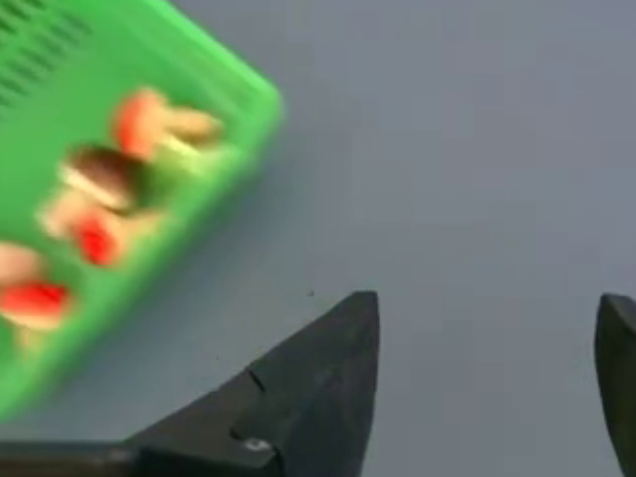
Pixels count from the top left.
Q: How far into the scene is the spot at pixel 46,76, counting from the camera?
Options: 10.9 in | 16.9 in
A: 10.9 in
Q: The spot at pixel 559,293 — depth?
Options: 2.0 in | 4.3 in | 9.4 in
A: 9.4 in
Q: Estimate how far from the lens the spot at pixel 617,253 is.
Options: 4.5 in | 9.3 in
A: 9.3 in
